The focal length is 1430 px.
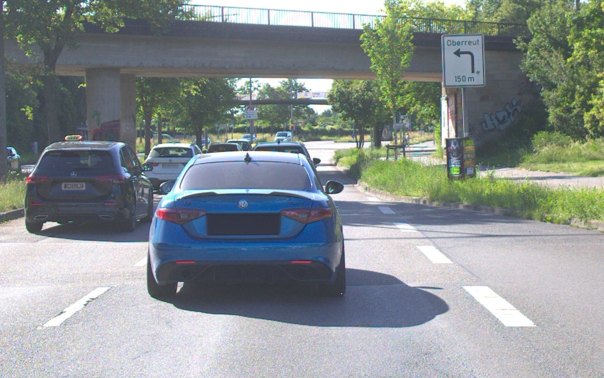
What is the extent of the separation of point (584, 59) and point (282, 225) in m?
50.6

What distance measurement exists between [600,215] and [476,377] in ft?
50.6

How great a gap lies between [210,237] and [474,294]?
10.00 ft

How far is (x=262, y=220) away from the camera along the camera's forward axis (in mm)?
12436

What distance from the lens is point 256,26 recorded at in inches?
2384

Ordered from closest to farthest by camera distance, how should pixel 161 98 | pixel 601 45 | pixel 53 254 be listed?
1. pixel 53 254
2. pixel 601 45
3. pixel 161 98

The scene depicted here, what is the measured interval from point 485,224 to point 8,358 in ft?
53.5

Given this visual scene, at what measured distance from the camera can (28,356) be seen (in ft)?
33.6

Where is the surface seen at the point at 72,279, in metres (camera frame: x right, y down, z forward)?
(-2.60, 1.01, 16.26)

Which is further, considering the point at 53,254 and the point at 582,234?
the point at 582,234

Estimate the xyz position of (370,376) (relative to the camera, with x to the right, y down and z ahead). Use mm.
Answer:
(453, 1230, 9419)

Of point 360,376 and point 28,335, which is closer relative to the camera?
point 360,376

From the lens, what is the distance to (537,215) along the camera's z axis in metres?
27.0

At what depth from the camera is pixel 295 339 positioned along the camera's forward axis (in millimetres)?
11029

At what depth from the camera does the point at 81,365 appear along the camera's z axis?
385 inches

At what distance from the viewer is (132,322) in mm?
12118

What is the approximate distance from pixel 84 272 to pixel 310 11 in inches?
1782

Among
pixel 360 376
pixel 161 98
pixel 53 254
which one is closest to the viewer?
pixel 360 376

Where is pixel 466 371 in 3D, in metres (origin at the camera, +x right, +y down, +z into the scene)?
(1.11, 1.22, 9.59)

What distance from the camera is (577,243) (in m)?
20.8

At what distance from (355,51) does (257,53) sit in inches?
226

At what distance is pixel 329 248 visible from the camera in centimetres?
1249

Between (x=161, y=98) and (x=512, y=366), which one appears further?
(x=161, y=98)
